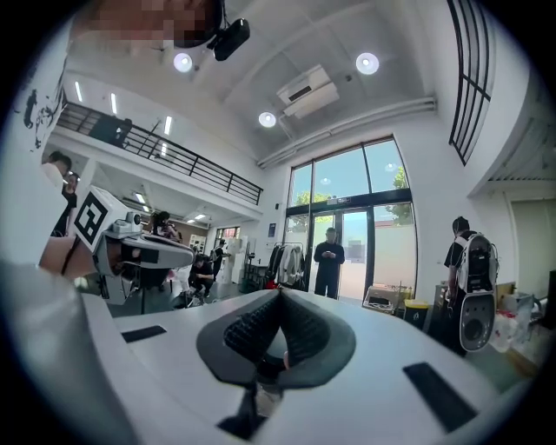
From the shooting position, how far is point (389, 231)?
3.004m

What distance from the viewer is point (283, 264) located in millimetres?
4203

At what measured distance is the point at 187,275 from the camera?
6.669 ft

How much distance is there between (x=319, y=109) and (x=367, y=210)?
180.16 inches

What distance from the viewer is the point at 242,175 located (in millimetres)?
6086

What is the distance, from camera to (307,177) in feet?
18.213

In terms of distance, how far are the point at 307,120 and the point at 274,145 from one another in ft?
7.642

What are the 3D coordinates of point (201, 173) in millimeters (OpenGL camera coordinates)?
(-3244, 2143, -4670)

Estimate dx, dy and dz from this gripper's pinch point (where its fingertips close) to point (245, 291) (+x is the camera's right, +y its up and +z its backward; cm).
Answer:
(-127.0, -232.0, -427.4)

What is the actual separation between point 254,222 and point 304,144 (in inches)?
172.59

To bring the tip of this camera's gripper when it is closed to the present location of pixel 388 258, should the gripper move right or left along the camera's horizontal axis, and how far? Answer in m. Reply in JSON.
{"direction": "right", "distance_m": 2.874}

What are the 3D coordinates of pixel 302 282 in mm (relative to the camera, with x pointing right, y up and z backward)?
(722, -1844, -4098)

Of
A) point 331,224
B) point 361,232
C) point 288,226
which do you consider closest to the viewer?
point 361,232

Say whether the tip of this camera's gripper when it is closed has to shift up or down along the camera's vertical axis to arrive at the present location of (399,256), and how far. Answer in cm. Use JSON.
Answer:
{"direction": "down", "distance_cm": 75.0}

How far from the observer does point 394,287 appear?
2.547 m

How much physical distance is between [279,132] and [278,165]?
1.680 meters

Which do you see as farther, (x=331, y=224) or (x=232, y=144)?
(x=232, y=144)

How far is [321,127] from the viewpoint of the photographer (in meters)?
4.741

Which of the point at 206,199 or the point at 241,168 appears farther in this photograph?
the point at 241,168

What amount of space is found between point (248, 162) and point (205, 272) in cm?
569.6

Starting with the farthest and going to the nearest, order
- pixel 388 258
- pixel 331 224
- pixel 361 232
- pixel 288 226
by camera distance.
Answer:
pixel 288 226, pixel 331 224, pixel 361 232, pixel 388 258

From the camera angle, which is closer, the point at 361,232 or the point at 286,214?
the point at 361,232

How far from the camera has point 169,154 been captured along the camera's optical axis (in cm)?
378.9

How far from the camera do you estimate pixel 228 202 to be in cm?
544.5

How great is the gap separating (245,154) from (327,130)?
13.842 ft

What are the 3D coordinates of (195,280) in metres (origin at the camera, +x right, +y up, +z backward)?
(-2.324, -1.489, -3.088)

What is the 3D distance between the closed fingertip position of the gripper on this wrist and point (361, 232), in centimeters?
420.6
